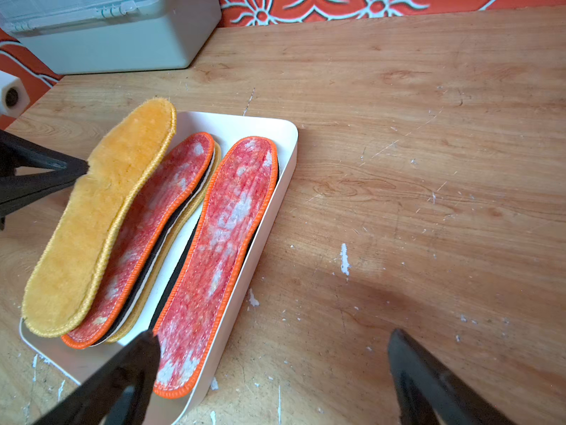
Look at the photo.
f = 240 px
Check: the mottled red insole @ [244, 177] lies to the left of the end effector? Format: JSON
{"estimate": true}

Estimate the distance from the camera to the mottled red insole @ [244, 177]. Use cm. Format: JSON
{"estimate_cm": 25.3}

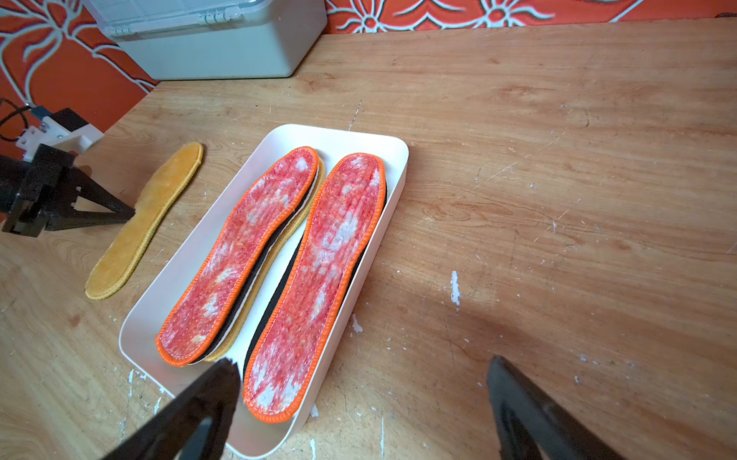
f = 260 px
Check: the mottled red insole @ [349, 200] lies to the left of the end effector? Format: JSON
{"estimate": true}

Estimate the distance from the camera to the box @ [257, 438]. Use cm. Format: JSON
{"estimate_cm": 19.6}

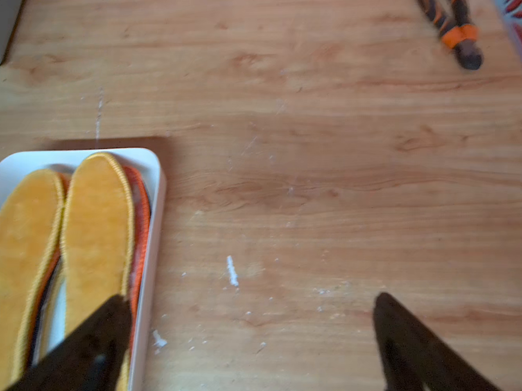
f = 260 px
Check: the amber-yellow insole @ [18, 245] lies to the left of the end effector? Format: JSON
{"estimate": true}

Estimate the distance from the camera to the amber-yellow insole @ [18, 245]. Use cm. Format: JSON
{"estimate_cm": 26.1}

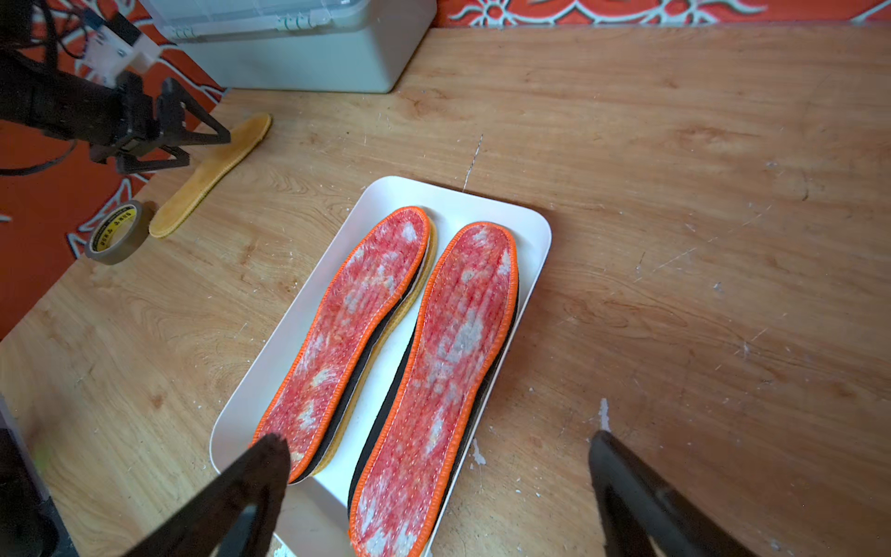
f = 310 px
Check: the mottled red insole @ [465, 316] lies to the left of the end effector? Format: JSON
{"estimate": false}

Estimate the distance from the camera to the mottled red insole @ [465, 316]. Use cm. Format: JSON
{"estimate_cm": 24.2}

